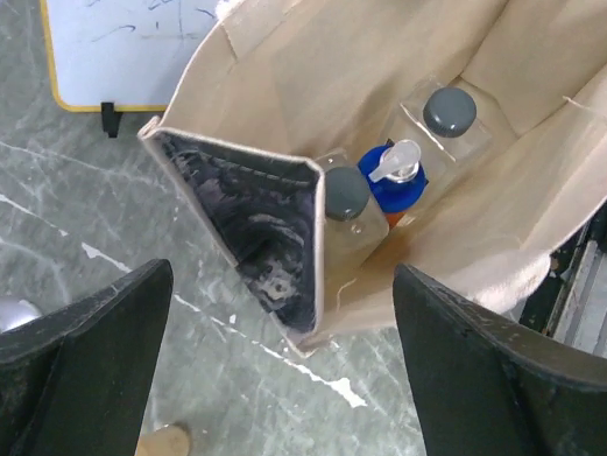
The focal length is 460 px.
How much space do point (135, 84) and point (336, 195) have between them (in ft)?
0.957

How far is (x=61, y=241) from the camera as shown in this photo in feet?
1.522

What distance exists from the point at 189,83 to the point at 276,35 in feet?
0.244

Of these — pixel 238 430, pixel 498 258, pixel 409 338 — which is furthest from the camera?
pixel 238 430

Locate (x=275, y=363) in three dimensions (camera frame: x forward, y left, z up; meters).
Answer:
(0.445, 0.027, -0.131)

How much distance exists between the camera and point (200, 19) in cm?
45.9

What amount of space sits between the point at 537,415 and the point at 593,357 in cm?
2.5

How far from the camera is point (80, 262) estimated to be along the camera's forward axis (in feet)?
1.507

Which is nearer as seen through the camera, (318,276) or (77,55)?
(318,276)

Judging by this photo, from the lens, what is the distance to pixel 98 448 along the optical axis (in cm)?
9.6

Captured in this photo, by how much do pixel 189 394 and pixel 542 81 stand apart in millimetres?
443

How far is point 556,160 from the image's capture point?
10.70 inches

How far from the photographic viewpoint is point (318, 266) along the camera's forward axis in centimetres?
18.1

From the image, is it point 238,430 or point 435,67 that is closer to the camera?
point 238,430

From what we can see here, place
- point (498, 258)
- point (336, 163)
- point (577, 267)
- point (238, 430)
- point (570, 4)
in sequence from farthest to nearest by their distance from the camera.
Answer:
point (577, 267)
point (238, 430)
point (570, 4)
point (336, 163)
point (498, 258)

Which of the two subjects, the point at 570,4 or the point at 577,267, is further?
the point at 577,267

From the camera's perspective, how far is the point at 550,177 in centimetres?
26.3

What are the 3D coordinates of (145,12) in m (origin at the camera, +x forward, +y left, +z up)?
(0.452, 0.162, 0.220)

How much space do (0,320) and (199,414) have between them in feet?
0.647

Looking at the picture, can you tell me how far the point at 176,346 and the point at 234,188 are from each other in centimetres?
23.3

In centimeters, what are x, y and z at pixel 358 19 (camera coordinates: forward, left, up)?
(31.5, -3.8, 14.6)

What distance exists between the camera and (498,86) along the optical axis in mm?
472

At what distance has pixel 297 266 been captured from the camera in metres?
0.431
